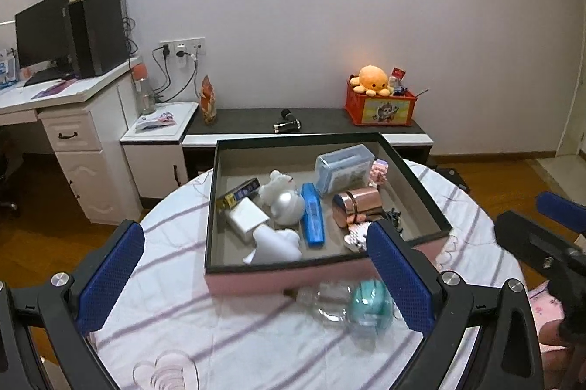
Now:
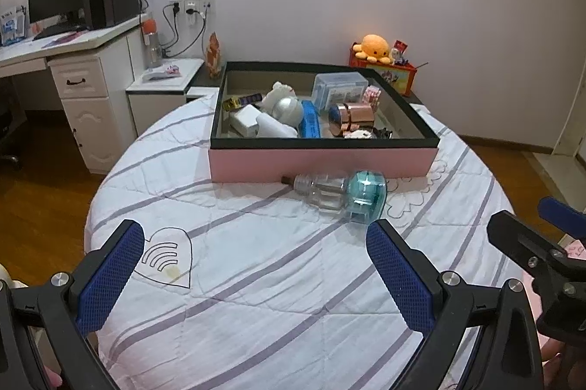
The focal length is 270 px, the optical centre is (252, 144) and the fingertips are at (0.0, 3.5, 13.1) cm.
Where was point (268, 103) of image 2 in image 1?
[266, 198]
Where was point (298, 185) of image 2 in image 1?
[301, 298]
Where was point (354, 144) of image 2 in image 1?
[359, 255]
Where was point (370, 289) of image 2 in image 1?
out of view
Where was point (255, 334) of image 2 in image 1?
out of view
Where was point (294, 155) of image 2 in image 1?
[295, 274]
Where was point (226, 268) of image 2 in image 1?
out of view
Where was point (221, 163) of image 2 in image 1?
[219, 285]
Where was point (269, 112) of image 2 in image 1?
[267, 211]
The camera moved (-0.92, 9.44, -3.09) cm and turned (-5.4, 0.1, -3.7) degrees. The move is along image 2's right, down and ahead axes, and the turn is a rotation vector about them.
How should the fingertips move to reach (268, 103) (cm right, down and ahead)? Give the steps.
Same point in image 1: (266, 198)
Lens distortion: small
Without the rotation = (266, 198) rotated by (5.4, -0.1, 3.7) degrees = (263, 173)
Disparity in y = 173 - 103 = 70 px
Pixels from centre = 173 - 144 = 29 px
Depth = (focal length × move down - pixels from centre × move ahead) / disparity = (270 × 9.44 - 29 × (-3.09)) / 70 = (2548.8 - (-89.61)) / 70 = 2638.41 / 70 = 37.7 cm
Right of the camera = (x - centre x) × depth / focal length = (268 - 252) × 37.7 / 270 = 2.2 cm
Down from the camera = (y - centre y) × depth / focal length = (103 - 144) × 37.7 / 270 = -5.7 cm
From the fingertips = (right, down, depth) - fingertips = (2.2, -5.7, 37.7) - (0.0, 3.5, 13.1) = (2.2, -9.2, 24.6) cm
Between the fingers? no
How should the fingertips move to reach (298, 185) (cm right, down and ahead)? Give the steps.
Same point in image 1: (301, 298)
Lens distortion: too large to triangulate
Depth by eye ≈ 28.4 cm
Right of the camera = (x - centre x) × depth / focal length = (298 - 252) × 28.4 / 270 = 4.8 cm
Down from the camera = (y - centre y) × depth / focal length = (185 - 144) × 28.4 / 270 = 4.3 cm
From the fingertips = (right, down, depth) - fingertips = (4.8, 4.3, 28.4) - (0.0, 3.5, 13.1) = (4.8, 0.8, 15.3) cm
Between the fingers? no
